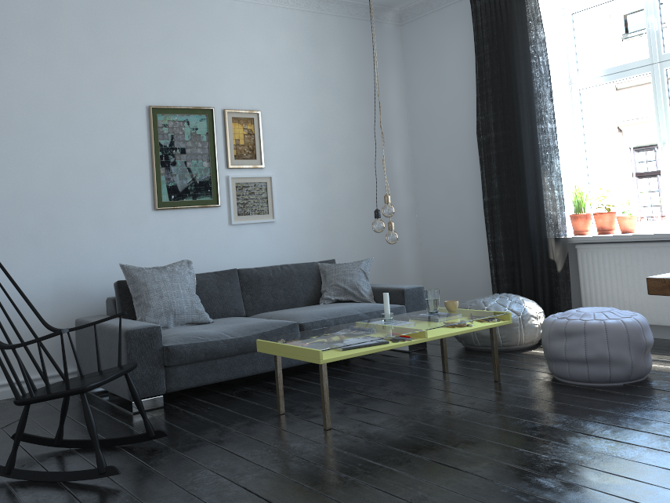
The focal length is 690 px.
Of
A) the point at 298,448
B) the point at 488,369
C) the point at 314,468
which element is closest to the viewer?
the point at 314,468

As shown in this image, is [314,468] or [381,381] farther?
[381,381]

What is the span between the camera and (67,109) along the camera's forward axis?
4913 mm

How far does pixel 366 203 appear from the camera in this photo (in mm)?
6555

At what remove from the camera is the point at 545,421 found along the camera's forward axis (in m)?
3.35

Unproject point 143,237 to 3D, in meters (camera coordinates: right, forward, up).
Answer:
(-1.46, 5.25, 0.11)

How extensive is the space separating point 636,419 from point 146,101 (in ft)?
13.0

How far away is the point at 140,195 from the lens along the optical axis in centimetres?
524

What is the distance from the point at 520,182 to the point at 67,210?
11.7ft

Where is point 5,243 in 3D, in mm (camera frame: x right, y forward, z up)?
(-2244, 4673, 54)

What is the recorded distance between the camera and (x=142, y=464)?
123 inches

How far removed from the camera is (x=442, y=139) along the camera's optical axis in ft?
21.5

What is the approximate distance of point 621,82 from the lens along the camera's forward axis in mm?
5565

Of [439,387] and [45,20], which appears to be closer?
[439,387]

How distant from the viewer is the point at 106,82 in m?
5.08

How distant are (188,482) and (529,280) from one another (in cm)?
368

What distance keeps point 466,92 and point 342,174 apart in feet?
4.50

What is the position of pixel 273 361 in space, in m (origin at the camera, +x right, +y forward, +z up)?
(-0.40, 4.58, -0.71)

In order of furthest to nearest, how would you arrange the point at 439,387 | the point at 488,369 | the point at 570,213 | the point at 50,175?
the point at 570,213, the point at 50,175, the point at 488,369, the point at 439,387

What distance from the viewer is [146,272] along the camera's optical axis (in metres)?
4.68

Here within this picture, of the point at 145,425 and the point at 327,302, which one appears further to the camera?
the point at 327,302

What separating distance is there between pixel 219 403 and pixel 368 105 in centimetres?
351

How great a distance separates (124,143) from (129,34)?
33.7 inches
